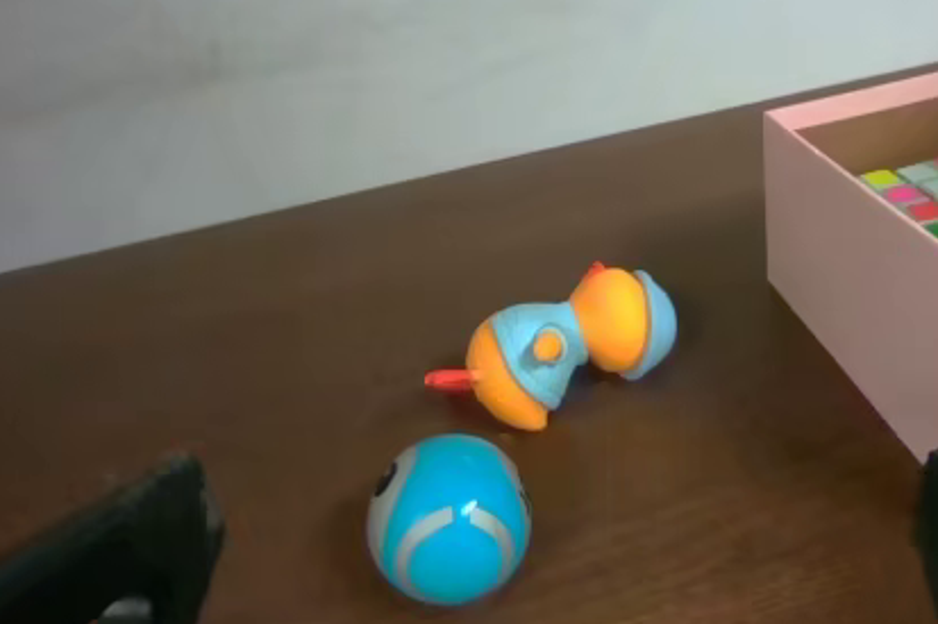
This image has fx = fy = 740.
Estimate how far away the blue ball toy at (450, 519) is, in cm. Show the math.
True size ≈ 5.6 cm
Edge pixels: (369, 546), (524, 495)
Apparent size = √((524 − 369)² + (546 − 495)²) = 163 px
Distance = focal length × true size / apparent size = 740 × 5.6 / 163 = 25.4 cm
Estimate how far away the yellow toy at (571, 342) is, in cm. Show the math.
True size ≈ 10.0 cm
Edge pixels: (475, 393), (664, 294)
Apparent size = √((664 − 475)² + (393 − 294)²) = 213 px
Distance = focal length × true size / apparent size = 740 × 10.0 / 213 = 34.7 cm
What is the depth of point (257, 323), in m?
0.470
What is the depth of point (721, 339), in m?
0.385
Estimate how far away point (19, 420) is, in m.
0.419
